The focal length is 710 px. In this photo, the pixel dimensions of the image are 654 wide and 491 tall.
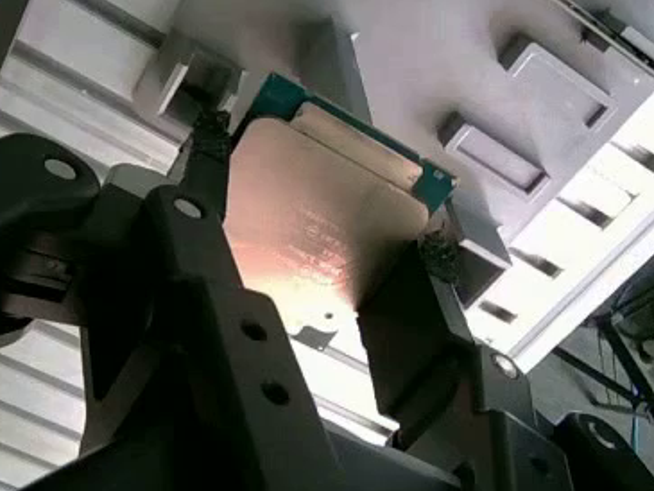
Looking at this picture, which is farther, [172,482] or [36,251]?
[36,251]

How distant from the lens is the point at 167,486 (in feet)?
0.22

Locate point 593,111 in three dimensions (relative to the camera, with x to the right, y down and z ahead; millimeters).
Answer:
(129, -65, 361)

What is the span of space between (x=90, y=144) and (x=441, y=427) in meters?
0.31

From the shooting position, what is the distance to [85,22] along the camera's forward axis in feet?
1.11

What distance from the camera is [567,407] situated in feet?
5.56

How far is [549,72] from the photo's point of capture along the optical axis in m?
0.35

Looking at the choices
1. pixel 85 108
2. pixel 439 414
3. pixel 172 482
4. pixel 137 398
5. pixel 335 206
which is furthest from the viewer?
pixel 85 108

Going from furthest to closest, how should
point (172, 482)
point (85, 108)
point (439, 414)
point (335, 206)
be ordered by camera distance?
point (85, 108)
point (335, 206)
point (439, 414)
point (172, 482)

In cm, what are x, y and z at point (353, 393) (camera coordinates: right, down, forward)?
(1.7, 9.8, 47.5)

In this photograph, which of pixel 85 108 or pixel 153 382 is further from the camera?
pixel 85 108

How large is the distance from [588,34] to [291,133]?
259mm

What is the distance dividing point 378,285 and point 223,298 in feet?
0.24

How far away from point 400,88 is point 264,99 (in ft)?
0.78

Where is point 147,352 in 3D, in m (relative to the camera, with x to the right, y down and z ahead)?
(-0.023, 0.014, 0.091)

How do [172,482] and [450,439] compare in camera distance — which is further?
[450,439]

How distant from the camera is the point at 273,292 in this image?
15.4 cm

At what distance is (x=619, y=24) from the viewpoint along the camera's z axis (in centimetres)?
33.1

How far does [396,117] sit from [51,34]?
17.7 cm

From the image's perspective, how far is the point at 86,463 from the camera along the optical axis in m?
0.07

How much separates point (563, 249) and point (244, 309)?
0.37m

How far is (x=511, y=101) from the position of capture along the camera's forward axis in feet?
1.20

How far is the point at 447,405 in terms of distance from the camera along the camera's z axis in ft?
0.39
